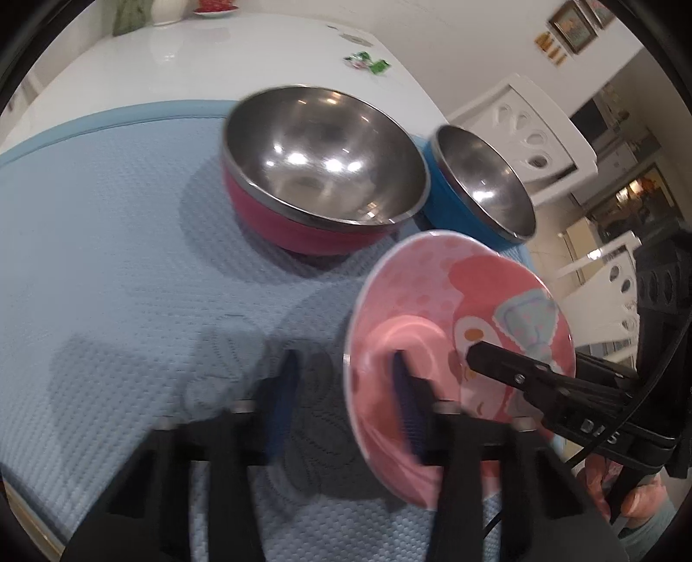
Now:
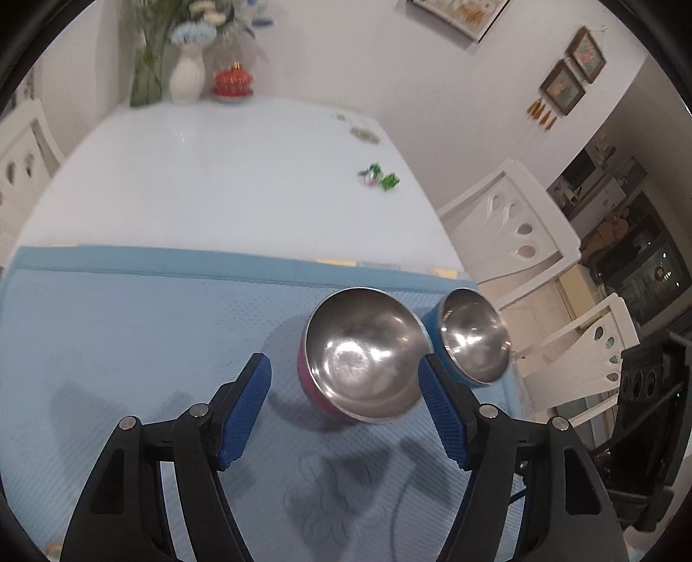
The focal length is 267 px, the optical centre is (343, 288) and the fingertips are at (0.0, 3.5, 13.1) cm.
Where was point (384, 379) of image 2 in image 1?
[356, 196]
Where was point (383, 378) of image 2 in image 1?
[355, 196]
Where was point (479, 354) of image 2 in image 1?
[493, 213]
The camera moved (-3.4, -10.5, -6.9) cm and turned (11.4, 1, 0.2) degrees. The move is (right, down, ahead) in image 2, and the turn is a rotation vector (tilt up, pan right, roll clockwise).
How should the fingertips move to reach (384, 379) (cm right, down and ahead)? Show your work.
In image 1: (356, 196)
Lens distortion: small
Corrected for the turn = (356, 196) rotated by (-11.4, -1, -0.2) degrees = (351, 252)
Disparity in y = 252 - 379 = -127 px
Pixels from centre = 252 - 288 = -36 px
Depth = (focal length * move down - pixels from centre * move ahead) / disparity = (267 * (-10.5) - (-36) * (-6.9)) / (-127) = (-2803.5 - 248.4) / (-127) = -3051.9 / (-127) = 24.0 cm
Right of the camera: about 3.8 cm
Down from the camera: about 8.7 cm
Offset = (right, down, depth) - fingertips = (3.8, 8.7, 24.0) - (0.0, 3.5, 13.1) = (3.8, 5.2, 10.9) cm
Would closing now pinch that exact spot? no
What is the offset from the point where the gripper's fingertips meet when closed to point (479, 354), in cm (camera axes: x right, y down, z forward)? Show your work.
In image 1: (493, 213)
Lens distortion: too large to triangulate
Depth by eye: about 28.9 cm
Right of the camera: about 16.7 cm
Down from the camera: about 8.1 cm
Offset = (right, down, depth) - fingertips = (16.7, 8.1, 28.9) - (0.0, 3.5, 13.1) = (16.7, 4.6, 15.8) cm
Would closing now pinch that exact spot? no
